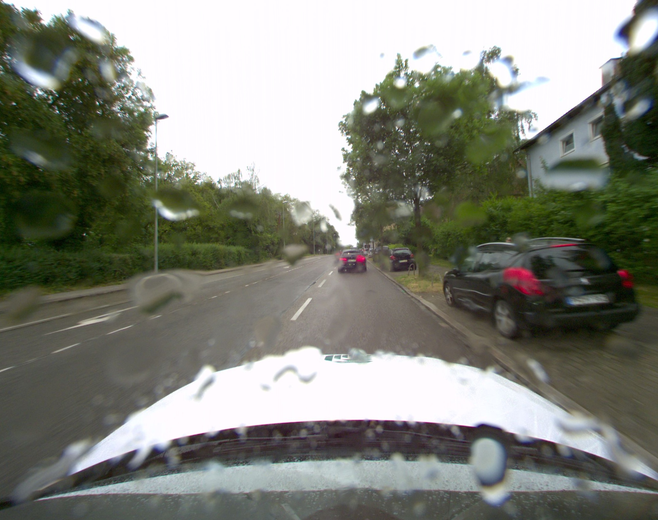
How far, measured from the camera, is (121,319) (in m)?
7.21

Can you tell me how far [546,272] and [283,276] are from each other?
14.0 meters

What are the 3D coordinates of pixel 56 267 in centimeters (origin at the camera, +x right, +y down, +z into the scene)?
(-1247, 31, 1397)

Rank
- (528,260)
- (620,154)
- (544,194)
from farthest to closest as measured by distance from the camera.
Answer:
(544,194) → (620,154) → (528,260)

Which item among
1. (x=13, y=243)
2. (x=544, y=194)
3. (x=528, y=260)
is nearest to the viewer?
(x=528, y=260)

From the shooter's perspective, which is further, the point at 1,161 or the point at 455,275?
the point at 1,161

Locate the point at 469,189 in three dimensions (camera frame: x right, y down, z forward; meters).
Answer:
(10.46, -5.15, 20.34)

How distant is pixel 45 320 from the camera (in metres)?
7.88

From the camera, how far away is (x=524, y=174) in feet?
70.0

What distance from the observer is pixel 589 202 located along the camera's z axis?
25.7ft

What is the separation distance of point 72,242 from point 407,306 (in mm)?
18397

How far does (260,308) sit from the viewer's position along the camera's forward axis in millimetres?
7777

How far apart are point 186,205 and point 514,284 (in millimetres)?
53170

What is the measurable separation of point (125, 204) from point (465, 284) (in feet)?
68.8

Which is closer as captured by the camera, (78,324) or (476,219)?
(78,324)

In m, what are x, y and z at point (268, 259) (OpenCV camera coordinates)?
(-9.35, -0.08, 46.01)

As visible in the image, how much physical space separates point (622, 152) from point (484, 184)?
13928mm

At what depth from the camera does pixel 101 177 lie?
44.5 feet

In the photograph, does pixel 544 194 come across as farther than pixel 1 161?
No

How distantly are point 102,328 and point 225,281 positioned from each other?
10215 mm

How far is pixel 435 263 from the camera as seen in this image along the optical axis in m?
20.7

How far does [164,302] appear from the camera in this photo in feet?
31.1

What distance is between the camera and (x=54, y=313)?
362 inches
